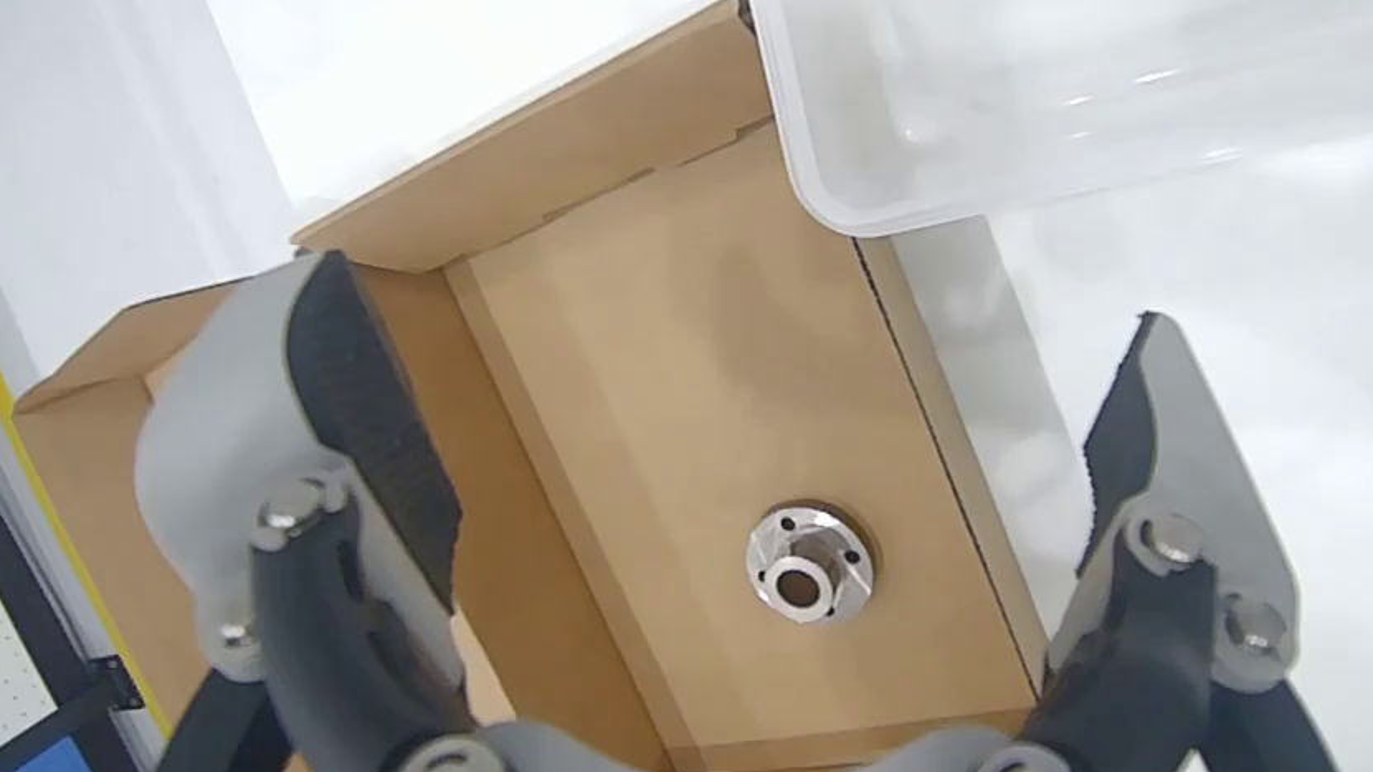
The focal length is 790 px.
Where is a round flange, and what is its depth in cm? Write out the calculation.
Position in the image: (805, 559)
Edges: (745, 563), (873, 563)
Size in pixels = 873 - 745 = 128 px
True size ≈ 5.4 cm
Depth = focal length × true size / size in pixels = 790 × 5.4 / 128 = 33.3 cm
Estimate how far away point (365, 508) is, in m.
0.088
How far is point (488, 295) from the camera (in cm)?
36.1
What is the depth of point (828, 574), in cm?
31.3
